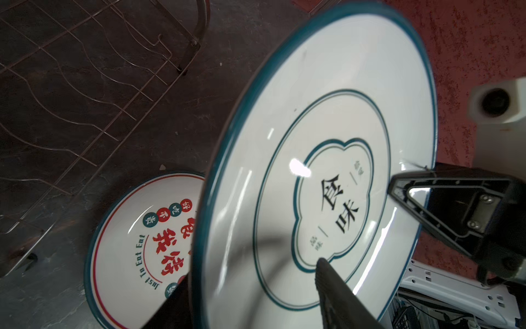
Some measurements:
Is the dish rack at (88, 72) neither right of the centre nor in the exact middle of the photo?
=> Yes.
Which way should the camera pan to push the dish rack at (88, 72) out of the frame as quickly as possible: right or left?
=> Right.
